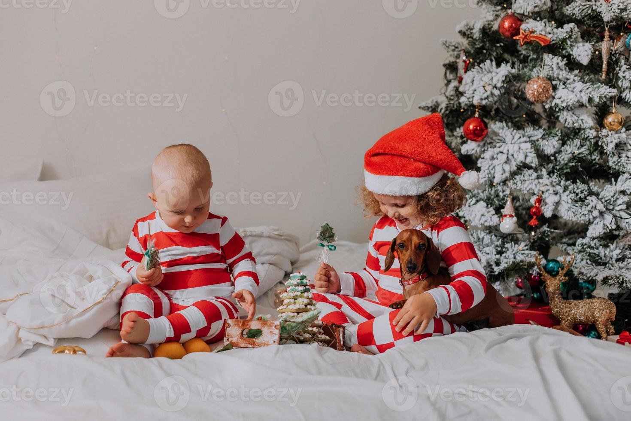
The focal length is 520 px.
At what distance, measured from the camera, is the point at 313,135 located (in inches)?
95.8

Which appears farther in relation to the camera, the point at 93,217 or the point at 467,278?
the point at 93,217

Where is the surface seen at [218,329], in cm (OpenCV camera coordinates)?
(-24, 30, 129)

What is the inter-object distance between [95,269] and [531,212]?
4.96ft

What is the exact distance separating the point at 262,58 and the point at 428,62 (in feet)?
2.63

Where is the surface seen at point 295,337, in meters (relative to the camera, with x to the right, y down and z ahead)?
(-0.04, 0.27, 1.11)

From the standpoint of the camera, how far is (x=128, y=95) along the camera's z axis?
2201mm

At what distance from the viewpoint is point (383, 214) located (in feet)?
4.89

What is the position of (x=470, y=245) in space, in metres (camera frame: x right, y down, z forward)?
(0.39, 0.09, 1.29)

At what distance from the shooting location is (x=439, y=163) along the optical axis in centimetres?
126

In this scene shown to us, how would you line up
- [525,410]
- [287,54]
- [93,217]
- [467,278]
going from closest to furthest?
[525,410], [467,278], [93,217], [287,54]

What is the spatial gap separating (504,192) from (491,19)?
2.15 ft

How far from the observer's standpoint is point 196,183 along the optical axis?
1245mm

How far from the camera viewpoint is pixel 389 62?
96.4 inches

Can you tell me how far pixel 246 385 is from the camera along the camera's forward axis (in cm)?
92

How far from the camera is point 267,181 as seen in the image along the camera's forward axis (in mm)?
2398

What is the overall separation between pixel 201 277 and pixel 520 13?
1.51 m

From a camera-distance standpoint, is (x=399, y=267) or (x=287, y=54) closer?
(x=399, y=267)

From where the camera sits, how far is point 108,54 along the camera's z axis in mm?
2162

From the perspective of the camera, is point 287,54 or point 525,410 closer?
point 525,410

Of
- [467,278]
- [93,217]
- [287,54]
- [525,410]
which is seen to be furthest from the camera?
[287,54]

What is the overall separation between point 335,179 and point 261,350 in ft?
5.11

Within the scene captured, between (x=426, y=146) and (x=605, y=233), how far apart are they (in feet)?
3.62
